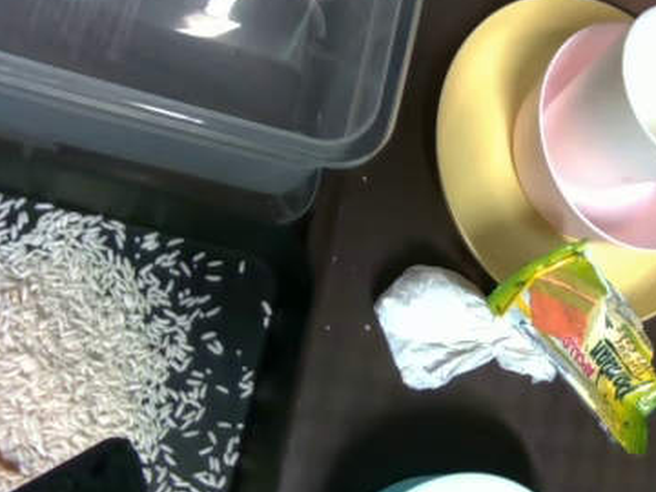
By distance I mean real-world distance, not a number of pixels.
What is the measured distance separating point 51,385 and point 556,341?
217 millimetres

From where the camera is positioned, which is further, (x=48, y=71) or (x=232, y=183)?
(x=232, y=183)

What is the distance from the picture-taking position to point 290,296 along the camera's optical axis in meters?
0.277

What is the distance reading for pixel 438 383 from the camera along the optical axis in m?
0.276

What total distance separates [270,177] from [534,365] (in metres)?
0.154

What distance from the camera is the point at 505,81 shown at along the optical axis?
316mm

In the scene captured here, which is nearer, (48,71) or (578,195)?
(48,71)

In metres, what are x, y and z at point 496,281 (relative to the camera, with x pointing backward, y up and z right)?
(-0.288, -0.018, 0.085)

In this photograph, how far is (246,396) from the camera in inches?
10.53

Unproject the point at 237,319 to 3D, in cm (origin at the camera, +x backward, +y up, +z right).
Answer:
(-27.2, -3.3, -3.9)

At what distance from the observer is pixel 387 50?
19.3 cm

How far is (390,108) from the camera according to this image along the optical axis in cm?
19.0

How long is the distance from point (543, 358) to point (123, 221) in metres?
0.202

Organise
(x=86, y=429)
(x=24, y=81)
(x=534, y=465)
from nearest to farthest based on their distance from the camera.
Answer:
(x=24, y=81) → (x=86, y=429) → (x=534, y=465)

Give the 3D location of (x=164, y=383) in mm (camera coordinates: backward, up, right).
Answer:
(-260, -58, -68)

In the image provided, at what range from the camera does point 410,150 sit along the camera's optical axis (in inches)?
11.88

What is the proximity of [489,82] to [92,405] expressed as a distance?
0.245m

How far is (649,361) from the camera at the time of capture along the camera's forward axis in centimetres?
28.5

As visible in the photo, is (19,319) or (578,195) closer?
(19,319)

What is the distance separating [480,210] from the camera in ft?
0.986

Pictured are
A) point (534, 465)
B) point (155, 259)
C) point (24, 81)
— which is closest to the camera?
point (24, 81)

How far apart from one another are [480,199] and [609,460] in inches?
6.28

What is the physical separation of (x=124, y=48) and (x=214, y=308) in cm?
12.1
